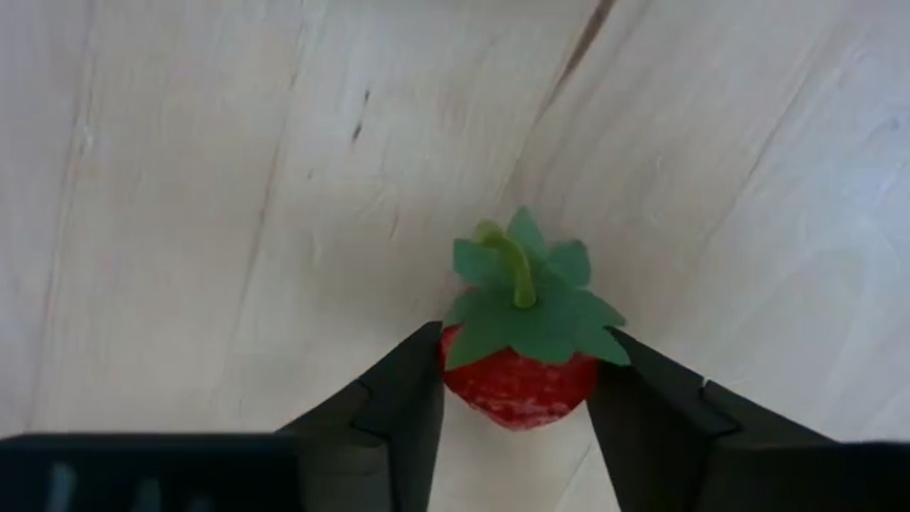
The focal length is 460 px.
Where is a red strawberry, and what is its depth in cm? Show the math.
Position in the image: (519, 383)
Edge pixels: (475, 239), (566, 412)
Apparent span = sqrt((566 - 475)**2 + (412 - 239)**2) = 195 px
True span ~ 3.8 cm
Distance = focal length * true span / apparent span = 460 * 3.8 / 195 = 9.0 cm
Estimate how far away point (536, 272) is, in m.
0.093
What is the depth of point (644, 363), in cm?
7.8
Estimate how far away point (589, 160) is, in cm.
9.1
